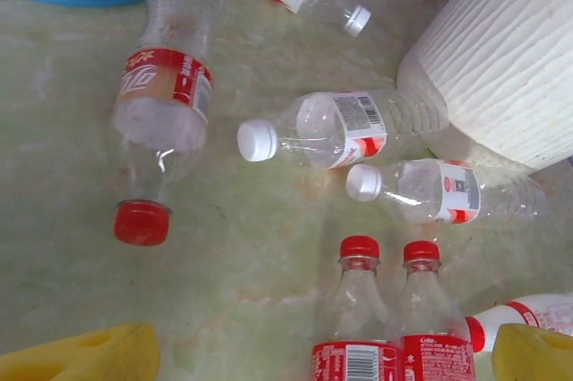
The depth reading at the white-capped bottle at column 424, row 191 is 34.8 centimeters.
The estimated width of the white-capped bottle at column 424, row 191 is 5.6 centimeters.
